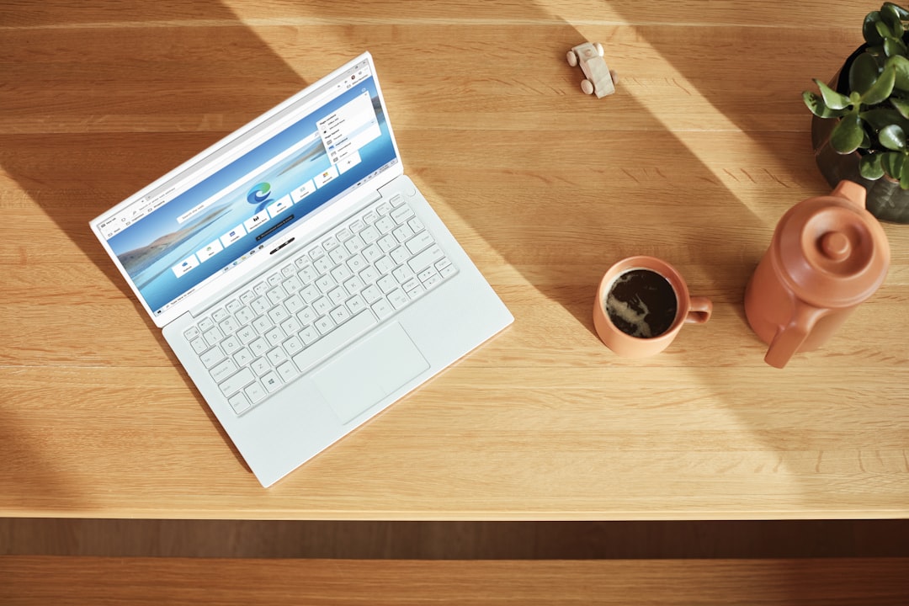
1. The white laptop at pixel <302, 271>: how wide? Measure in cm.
30 cm
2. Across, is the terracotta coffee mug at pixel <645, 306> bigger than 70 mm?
yes
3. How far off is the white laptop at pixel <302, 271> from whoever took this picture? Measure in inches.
49 in
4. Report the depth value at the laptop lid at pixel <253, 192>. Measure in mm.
1182 mm
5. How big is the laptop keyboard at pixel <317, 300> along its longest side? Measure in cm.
26 cm
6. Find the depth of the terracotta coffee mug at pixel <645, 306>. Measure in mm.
1216 mm
